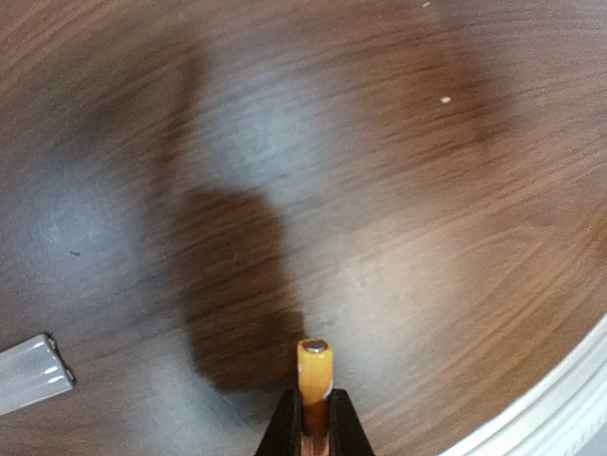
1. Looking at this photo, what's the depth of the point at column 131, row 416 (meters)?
0.10 m
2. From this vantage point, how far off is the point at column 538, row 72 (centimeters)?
11 cm
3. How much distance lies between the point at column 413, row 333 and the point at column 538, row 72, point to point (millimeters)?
133 mm
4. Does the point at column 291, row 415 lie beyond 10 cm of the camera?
nope
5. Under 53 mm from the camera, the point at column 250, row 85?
nope
